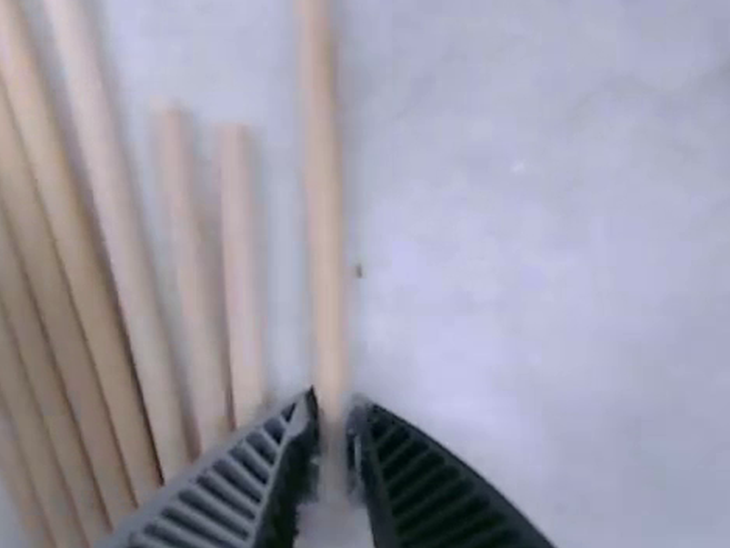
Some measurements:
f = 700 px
Input: Estimate the extra distance from the camera to point (7, 544) compared with the single chopstick seen at (316, 196).
Options: 3.2 centimeters | 6.0 centimeters | 11.3 centimeters
Output: 3.2 centimeters
Input: please estimate depth for point (503, 59)
Options: 5.9 centimeters | 10.7 centimeters
Output: 10.7 centimeters
Input: Give me the direct distance from the single chopstick seen at (316, 196) to point (350, 481).
Options: 2.1 centimeters | 3.3 centimeters | 5.2 centimeters
Output: 5.2 centimeters
Input: Let me check the distance from point (7, 544) to point (407, 94).
Options: 25.4 centimeters | 12.3 centimeters
Output: 12.3 centimeters
Input: Give me the depth of point (444, 316).
Options: 12.2 centimeters | 25.2 centimeters
Output: 12.2 centimeters
Input: In this picture, how far from the camera is point (407, 94)?
Options: 11.0 centimeters | 3.1 centimeters | 20.6 centimeters | 5.8 centimeters
Output: 11.0 centimeters
